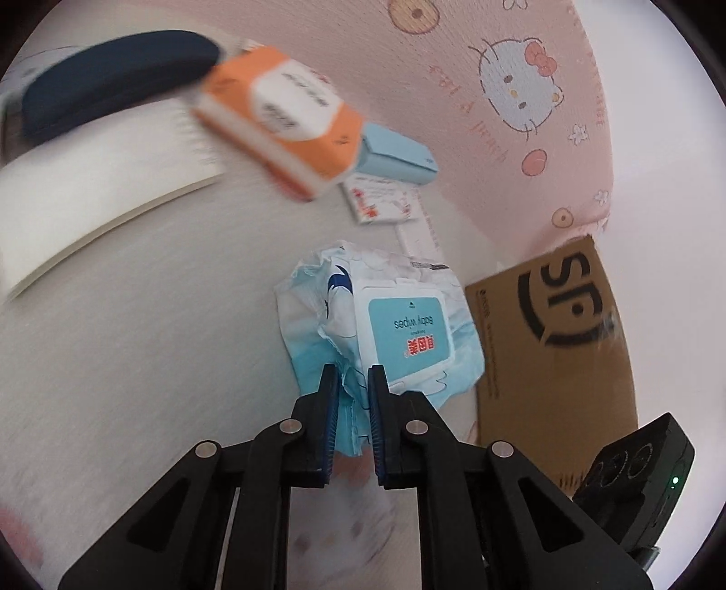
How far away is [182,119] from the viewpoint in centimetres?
11.4

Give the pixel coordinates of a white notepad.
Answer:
(100, 182)

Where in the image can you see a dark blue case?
[114,73]

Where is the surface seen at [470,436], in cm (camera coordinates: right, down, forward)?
(12.7, 15.0, 27.0)

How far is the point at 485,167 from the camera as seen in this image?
1.291 feet

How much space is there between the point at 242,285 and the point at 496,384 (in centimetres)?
28.9

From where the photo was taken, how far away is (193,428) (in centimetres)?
9.6

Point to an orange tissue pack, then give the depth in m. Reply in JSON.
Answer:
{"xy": [282, 123], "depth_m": 0.132}

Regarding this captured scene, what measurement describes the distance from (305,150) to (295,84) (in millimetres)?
51

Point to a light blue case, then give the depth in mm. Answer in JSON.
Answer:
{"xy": [395, 157], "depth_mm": 246}

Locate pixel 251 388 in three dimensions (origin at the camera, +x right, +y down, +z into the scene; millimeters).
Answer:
(-51, 41, 124)

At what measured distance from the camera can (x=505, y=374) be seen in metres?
0.285

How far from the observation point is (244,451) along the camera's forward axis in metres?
0.071

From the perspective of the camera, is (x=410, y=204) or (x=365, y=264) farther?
(x=410, y=204)

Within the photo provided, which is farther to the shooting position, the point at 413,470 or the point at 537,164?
the point at 537,164

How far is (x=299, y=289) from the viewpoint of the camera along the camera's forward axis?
0.466 feet

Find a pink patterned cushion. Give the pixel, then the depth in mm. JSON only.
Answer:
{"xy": [499, 114], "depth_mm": 309}

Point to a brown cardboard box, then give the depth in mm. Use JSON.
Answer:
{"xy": [558, 345], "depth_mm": 245}

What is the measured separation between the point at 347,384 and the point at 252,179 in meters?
0.136

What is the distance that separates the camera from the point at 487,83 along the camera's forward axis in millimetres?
266

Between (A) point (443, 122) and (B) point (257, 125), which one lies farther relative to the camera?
(A) point (443, 122)

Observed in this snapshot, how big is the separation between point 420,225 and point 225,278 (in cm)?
24.2

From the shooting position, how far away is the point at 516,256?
0.589 m
